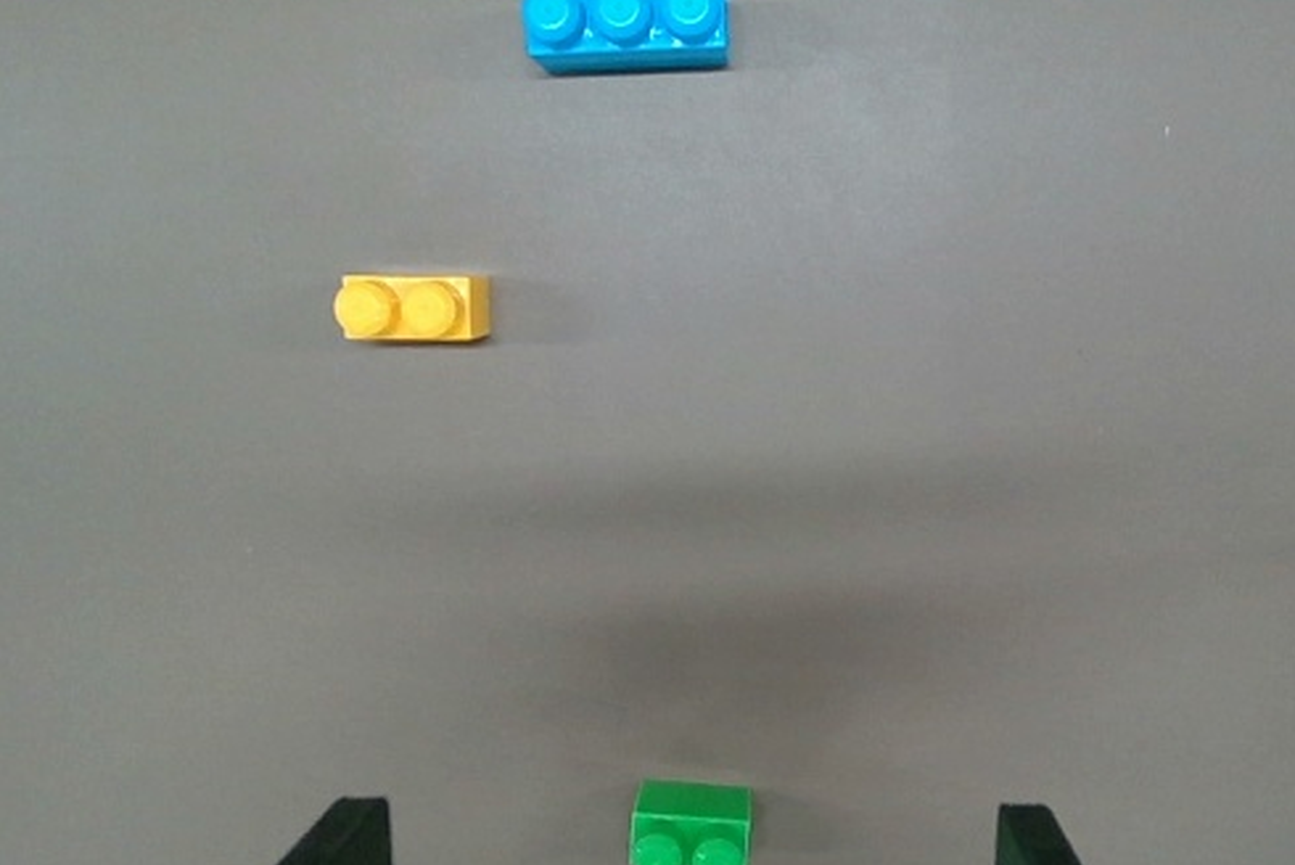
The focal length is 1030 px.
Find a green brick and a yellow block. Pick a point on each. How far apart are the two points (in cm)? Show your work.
Green brick: pixel (693, 823), depth ≈ 54.6 cm
Yellow block: pixel (376, 308), depth ≈ 48.5 cm
Difference across the image ≈ 30.5 cm
Depth difference = 54.6 - 48.5 = 6.1 cm
Straight-line distance = sqrt(difference across the image^2 + depth difference^2) = sqrt(30.5^2 + 6.1^2) = 31.1 cm
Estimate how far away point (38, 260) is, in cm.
53.0
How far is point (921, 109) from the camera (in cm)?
52.5
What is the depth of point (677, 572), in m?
0.563
